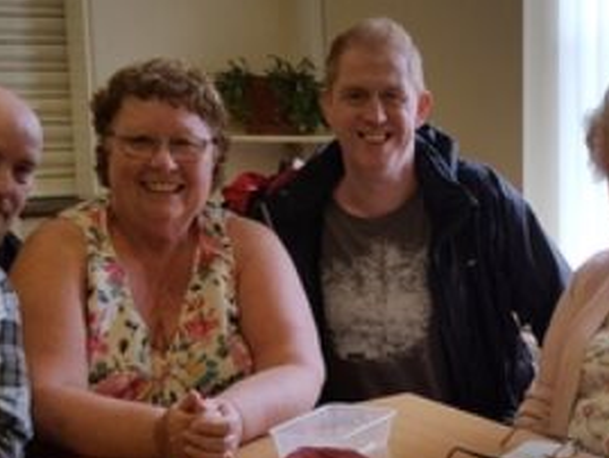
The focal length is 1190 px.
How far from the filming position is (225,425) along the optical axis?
1788 mm

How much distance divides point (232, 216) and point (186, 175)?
0.15 m

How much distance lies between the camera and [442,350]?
2383 millimetres

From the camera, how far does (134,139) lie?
6.65 ft

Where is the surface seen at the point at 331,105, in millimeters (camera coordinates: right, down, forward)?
(58, -250, 2459)

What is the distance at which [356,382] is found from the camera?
2.39 metres

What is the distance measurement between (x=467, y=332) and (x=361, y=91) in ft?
1.72

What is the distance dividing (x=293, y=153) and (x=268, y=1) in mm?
570

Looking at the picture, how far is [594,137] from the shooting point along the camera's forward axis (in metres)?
1.99

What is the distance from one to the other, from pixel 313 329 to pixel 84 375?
39 cm

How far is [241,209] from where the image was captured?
2.59 m

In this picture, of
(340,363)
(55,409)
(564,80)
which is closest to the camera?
(55,409)

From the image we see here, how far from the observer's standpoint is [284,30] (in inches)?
181

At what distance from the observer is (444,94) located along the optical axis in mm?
3929

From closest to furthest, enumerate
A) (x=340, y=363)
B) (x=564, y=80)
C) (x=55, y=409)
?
1. (x=55, y=409)
2. (x=340, y=363)
3. (x=564, y=80)

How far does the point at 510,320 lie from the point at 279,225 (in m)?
0.51

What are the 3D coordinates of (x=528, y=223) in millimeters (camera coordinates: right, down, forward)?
(468, -13, 2467)

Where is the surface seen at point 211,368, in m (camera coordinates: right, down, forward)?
(-0.15, 0.23, 2.01)

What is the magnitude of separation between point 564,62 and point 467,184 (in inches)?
49.7

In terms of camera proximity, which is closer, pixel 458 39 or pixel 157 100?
pixel 157 100

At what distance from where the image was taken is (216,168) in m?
2.13
